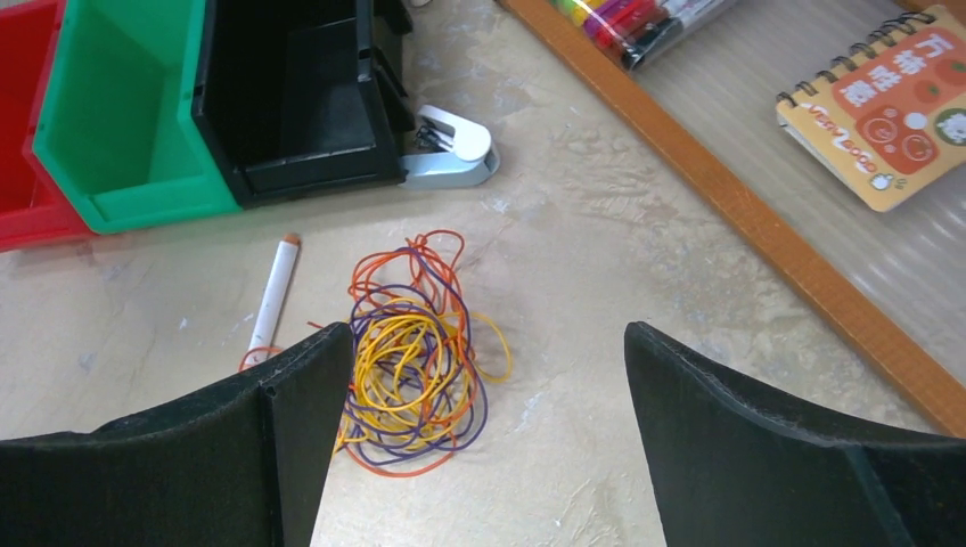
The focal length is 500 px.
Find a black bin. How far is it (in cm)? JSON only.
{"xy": [300, 108], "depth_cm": 38.6}
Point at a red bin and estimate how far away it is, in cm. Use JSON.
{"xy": [38, 217], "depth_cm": 36.1}
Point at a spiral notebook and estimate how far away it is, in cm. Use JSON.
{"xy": [876, 116], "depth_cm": 26.2}
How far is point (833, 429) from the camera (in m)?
0.069
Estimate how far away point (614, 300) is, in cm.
29.5
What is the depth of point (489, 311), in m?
0.310
